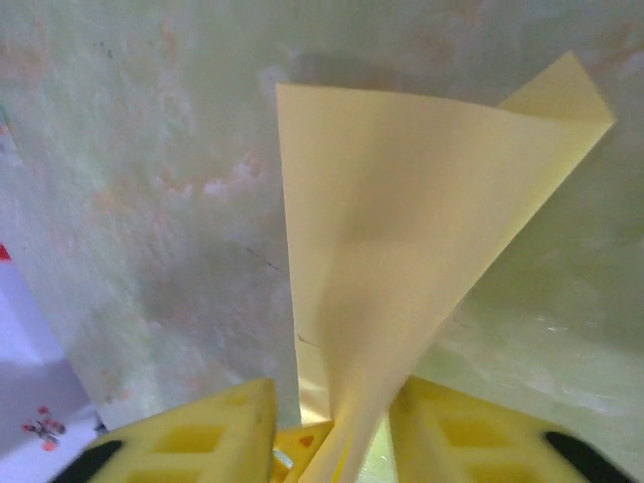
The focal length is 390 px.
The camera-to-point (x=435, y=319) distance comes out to 11.9 cm.
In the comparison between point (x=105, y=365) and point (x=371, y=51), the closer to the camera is point (x=371, y=51).
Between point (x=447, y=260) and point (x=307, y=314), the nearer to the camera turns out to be point (x=447, y=260).
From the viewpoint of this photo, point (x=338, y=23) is 10.3 cm away.
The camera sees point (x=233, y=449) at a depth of 6.1 cm.
